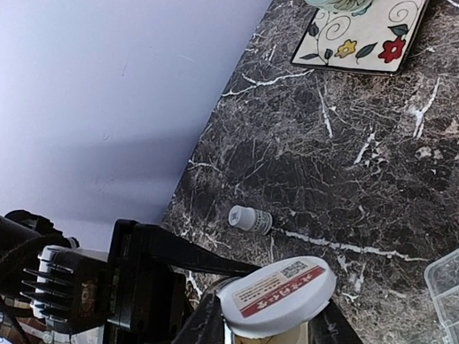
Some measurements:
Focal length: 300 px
Q: Which side should I shove the floral tile near (x=369, y=40) from, left or right, so it slides out of the frame across the closer side edge?
A: Left.
Q: In a swap of the floral tile near (x=369, y=40) and the small white bottle near (x=252, y=220), is the floral tile near (x=369, y=40)'s trip across the image toward the left or right?
A: Left.
Q: In OpenGL-style texture coordinates with v = 0 at the bottom of the image, which has the smaller v, the floral tile near (x=369, y=40) or the small white bottle near (x=252, y=220)?
A: The small white bottle.
Q: If you read the image row by row starting at the bottom edge, which of the floral tile near (x=369, y=40) or the small white bottle near (x=252, y=220) comes up first?
A: The small white bottle.
